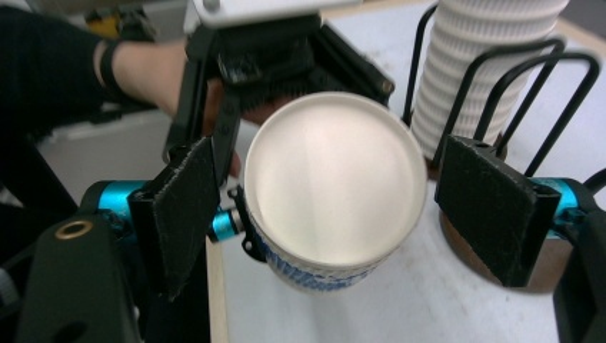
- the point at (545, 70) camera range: 8.9 inches
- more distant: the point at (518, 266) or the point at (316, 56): The point at (316, 56)
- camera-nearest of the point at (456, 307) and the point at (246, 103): The point at (246, 103)
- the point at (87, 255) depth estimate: 2.4 inches
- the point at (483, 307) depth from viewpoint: 8.5 inches
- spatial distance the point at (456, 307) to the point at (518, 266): 6.8 inches
